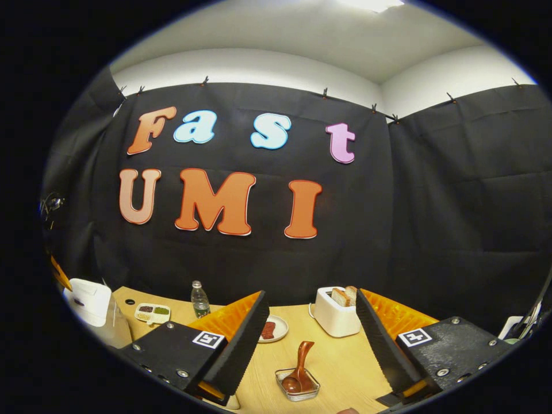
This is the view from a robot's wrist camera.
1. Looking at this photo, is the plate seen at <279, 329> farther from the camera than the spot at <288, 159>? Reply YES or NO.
NO
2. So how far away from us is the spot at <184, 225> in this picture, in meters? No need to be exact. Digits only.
0.80
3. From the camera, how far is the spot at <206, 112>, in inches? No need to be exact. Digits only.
33
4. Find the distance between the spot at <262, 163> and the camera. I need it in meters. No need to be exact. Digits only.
0.88
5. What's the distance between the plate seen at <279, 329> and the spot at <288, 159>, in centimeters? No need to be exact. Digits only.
87
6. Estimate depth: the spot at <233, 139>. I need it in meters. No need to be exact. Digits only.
0.86
